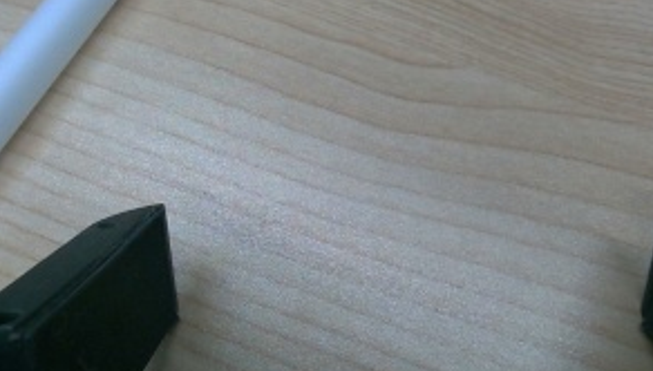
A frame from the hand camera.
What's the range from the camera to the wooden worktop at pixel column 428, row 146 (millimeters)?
About 107 mm from the camera.
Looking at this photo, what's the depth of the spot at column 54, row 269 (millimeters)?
Roughly 64 mm from the viewpoint.
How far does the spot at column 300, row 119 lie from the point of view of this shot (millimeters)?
112 mm, roughly.
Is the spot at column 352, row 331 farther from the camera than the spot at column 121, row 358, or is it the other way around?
The spot at column 352, row 331 is farther.
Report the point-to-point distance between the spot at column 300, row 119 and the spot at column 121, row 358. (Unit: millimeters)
My estimate is 62 mm.
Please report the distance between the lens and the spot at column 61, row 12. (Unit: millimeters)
About 118 mm.
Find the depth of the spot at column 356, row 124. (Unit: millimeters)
About 111 mm.
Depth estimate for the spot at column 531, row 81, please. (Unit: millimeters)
I'd estimate 111 mm.
